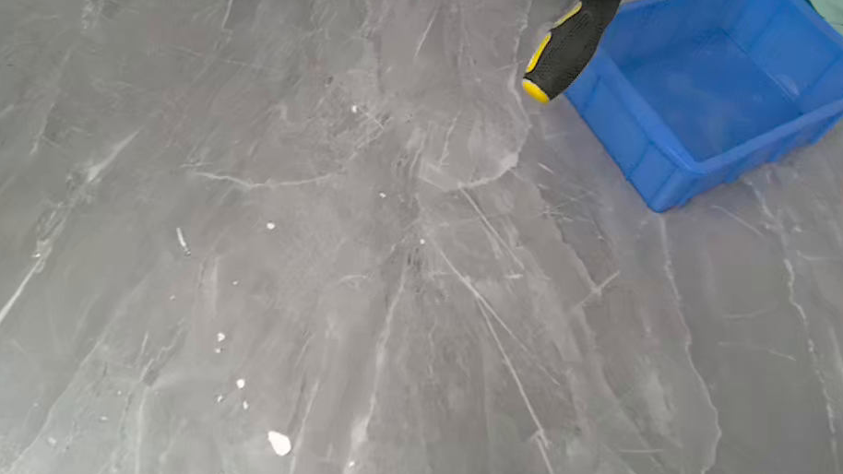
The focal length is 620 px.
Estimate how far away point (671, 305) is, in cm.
38.9
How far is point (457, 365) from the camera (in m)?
0.349
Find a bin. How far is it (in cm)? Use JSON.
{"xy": [719, 95], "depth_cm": 48.5}
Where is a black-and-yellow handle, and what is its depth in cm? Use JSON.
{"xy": [569, 47], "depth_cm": 28.7}
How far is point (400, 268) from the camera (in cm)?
37.8
